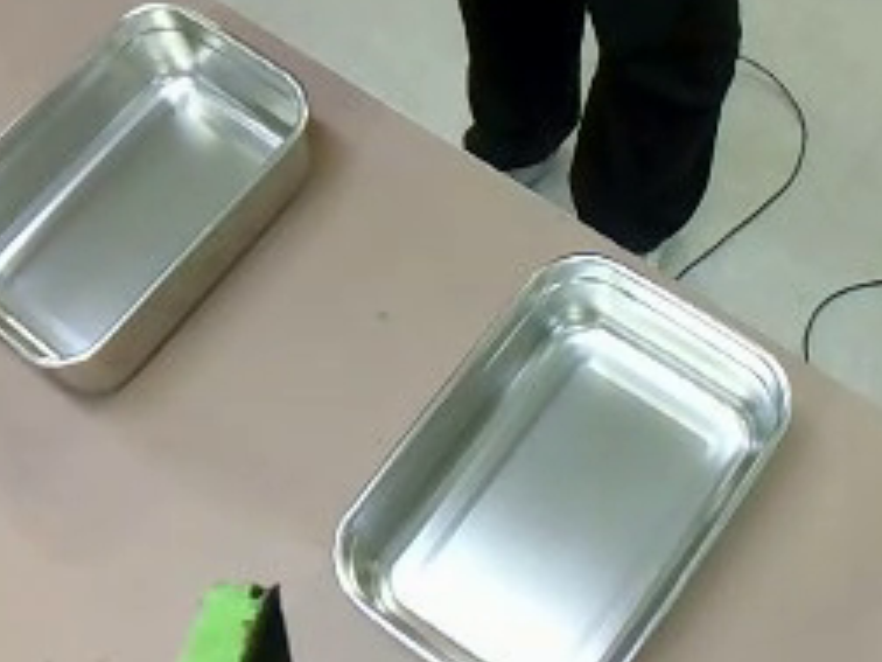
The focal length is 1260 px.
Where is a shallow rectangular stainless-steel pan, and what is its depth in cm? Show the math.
Position in the image: (554, 499)
Endpoints: (434, 660), (694, 312)
Size in pixels = √((694 − 434)² + (660 − 312)²) = 434 px
True size ≈ 18.8 cm
Distance = focal length × true size ÷ size in pixels = 1260 × 18.8 ÷ 434 = 54.6 cm
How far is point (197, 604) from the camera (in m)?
0.529
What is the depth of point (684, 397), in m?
0.571
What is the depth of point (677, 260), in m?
1.613
